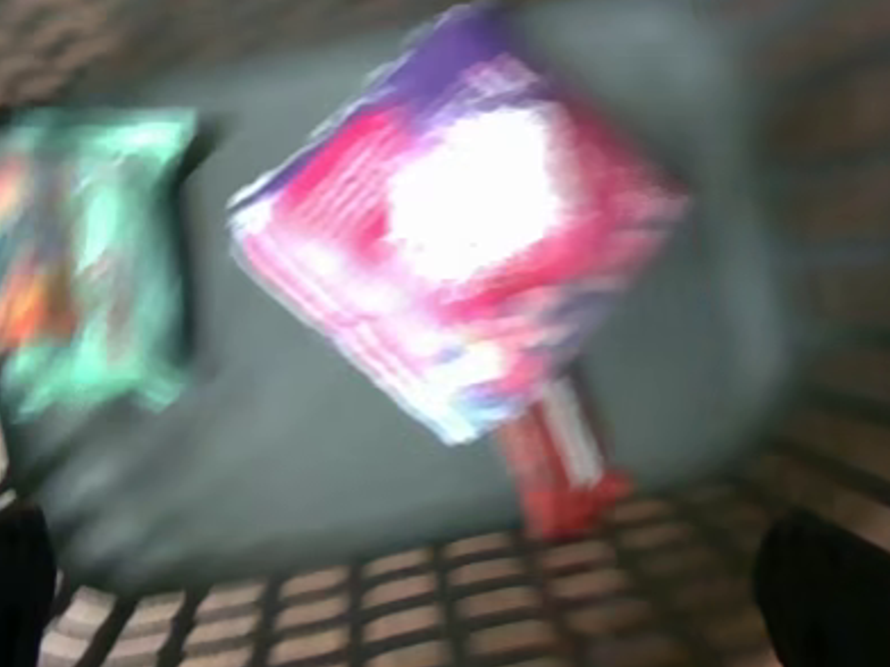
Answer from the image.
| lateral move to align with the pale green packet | Left: 11.8 cm. |
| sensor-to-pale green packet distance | 30.4 cm. |
